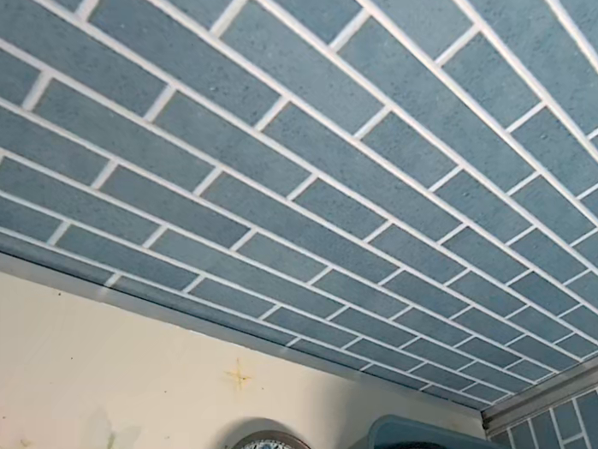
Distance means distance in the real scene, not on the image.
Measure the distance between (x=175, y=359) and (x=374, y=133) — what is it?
0.273 m

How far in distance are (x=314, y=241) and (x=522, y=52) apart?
238 millimetres

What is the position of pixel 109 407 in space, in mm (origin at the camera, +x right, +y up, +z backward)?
(-152, -143, -490)

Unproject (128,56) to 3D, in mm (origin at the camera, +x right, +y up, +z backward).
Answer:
(-103, 95, -396)

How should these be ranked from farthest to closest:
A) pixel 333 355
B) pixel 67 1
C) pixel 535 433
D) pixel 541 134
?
pixel 535 433
pixel 333 355
pixel 541 134
pixel 67 1

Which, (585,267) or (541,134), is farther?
(585,267)

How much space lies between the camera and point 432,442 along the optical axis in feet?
2.130

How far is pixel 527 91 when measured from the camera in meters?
0.426

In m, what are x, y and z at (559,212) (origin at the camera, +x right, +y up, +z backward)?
(0.256, 0.010, -0.533)

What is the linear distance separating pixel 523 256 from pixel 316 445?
0.957 feet

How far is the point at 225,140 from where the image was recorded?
0.449 metres

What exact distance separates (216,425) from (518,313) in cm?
37.9

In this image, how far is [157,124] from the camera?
43.6 centimetres

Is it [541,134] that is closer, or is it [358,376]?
[541,134]

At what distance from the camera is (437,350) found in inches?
28.63

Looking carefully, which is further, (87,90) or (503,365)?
(503,365)

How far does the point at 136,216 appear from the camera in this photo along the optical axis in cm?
50.5

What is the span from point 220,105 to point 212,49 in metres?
0.043

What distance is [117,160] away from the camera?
458mm

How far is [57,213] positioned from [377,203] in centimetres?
25.9

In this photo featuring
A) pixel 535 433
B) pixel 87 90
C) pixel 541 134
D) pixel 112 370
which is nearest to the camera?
pixel 87 90

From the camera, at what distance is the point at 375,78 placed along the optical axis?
413 millimetres

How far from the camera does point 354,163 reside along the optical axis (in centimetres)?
47.3
